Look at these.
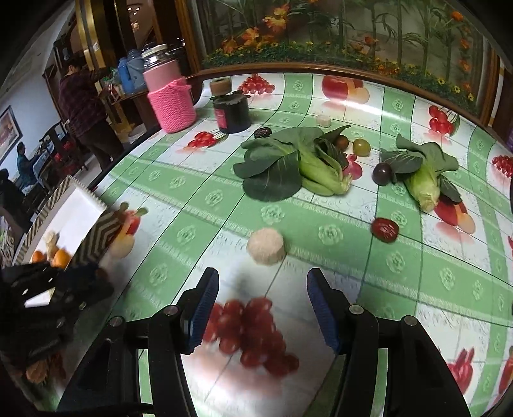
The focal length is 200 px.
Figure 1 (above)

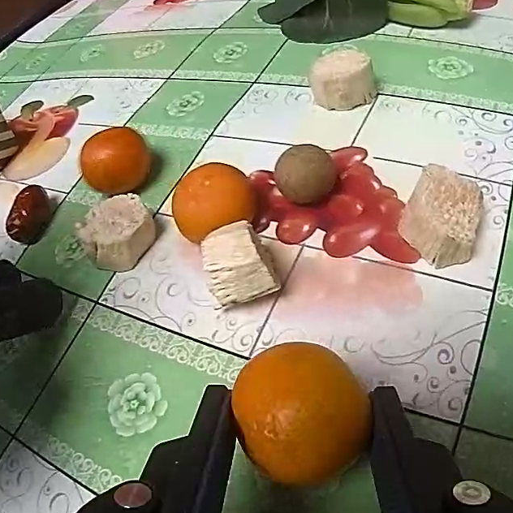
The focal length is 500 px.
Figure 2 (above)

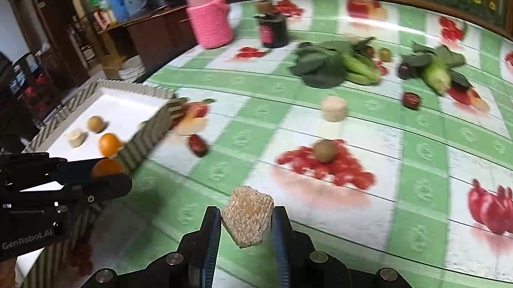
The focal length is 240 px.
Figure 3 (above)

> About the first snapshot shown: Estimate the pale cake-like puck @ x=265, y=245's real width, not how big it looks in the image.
0.03 m
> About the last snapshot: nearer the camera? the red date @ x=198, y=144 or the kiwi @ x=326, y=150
the kiwi
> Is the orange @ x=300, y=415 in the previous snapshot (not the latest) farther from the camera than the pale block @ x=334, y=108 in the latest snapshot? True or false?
false
